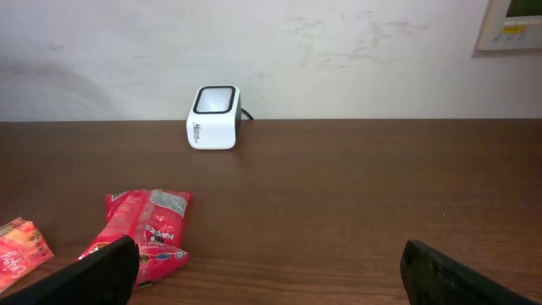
Suppose a light puff of air blows the orange packet at (25, 251) slightly toward the camera's left. Do the orange packet at (25, 251) and the barcode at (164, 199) end up closer together or further apart? further apart
If a robot told to pick up whichever of the barcode or the orange packet at (25, 251) is on the left grabbed the wrong one, which did it grab? the barcode
